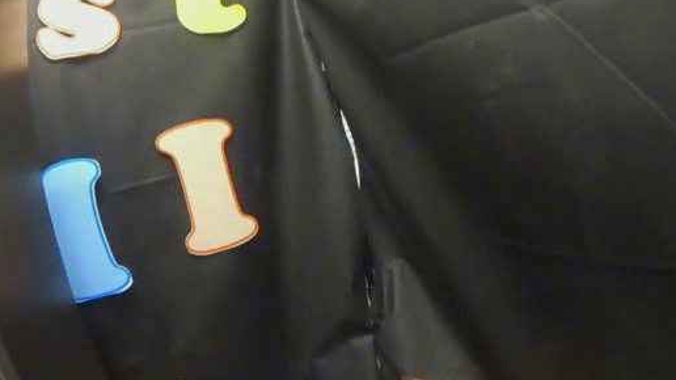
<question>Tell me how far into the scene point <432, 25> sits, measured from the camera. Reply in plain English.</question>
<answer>In this image, the depth of point <432, 25> is roughly 61.1 centimetres.</answer>
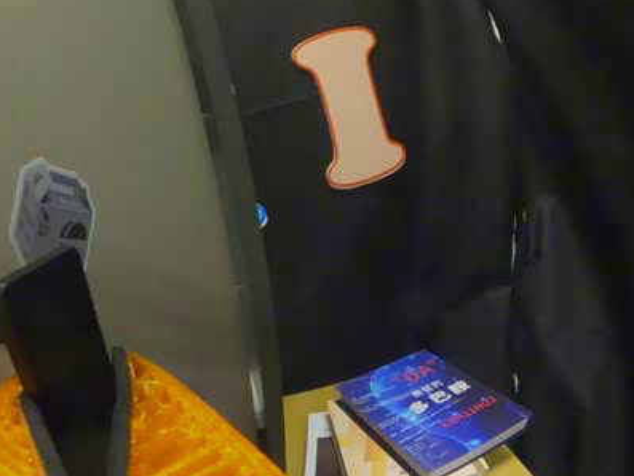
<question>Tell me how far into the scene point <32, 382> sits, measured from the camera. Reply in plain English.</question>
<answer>In this image, the depth of point <32, 382> is roughly 10.9 centimetres.</answer>
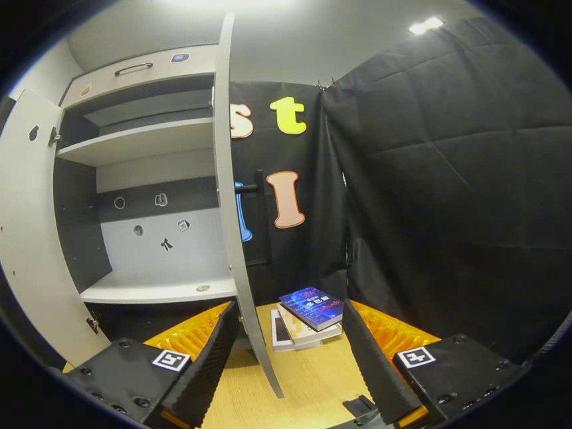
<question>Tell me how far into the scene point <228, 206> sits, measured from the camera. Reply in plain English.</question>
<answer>In this image, the depth of point <228, 206> is roughly 19.4 centimetres.</answer>
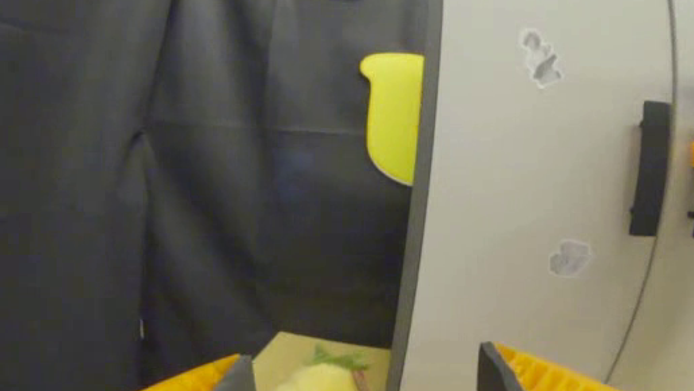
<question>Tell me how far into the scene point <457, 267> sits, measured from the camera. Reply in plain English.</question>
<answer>In this image, the depth of point <457, 267> is roughly 45.8 centimetres.</answer>
